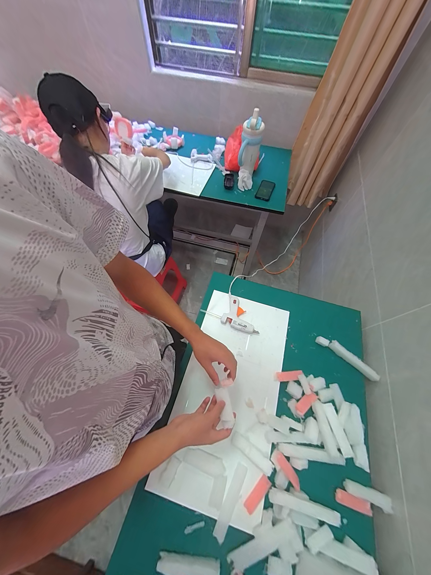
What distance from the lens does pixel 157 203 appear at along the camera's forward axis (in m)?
1.19

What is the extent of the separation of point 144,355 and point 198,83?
5.507 ft

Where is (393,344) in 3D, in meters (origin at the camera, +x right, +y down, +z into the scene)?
(0.566, 0.181, 0.608)

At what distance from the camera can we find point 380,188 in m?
1.04

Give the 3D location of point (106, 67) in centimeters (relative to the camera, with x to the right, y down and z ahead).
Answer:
(-70.5, -142.9, 124.0)

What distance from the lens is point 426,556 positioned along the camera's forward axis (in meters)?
0.42

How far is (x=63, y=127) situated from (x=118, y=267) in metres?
0.61

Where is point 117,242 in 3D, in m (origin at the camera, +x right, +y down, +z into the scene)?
(-0.169, -0.077, 0.329)

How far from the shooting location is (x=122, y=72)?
4.095 ft

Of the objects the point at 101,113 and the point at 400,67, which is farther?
the point at 400,67

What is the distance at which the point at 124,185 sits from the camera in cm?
69.3

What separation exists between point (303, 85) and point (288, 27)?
28.1 cm

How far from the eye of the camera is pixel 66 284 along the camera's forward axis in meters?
0.21

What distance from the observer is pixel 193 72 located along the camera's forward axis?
1.21 m

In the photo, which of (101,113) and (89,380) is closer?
(89,380)

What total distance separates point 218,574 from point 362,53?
1.89 meters

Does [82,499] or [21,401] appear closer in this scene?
[21,401]

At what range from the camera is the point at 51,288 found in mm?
193

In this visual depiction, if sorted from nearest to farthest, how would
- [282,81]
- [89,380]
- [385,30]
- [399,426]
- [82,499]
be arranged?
[89,380] < [82,499] < [399,426] < [385,30] < [282,81]

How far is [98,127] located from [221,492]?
45.87 inches

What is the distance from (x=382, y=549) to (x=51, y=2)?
2618mm

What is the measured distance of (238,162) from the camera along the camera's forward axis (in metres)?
1.04

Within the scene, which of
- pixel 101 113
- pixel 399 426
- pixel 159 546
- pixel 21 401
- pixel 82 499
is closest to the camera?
pixel 21 401
